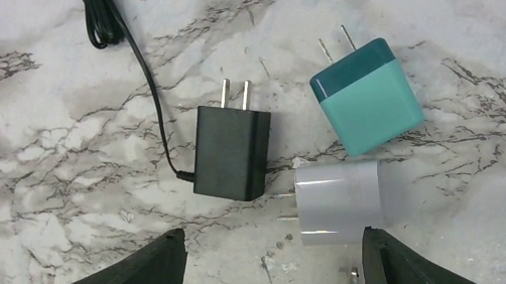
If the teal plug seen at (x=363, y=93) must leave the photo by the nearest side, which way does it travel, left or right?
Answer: Right.
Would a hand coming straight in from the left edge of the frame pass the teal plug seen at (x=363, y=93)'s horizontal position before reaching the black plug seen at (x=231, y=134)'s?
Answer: No.
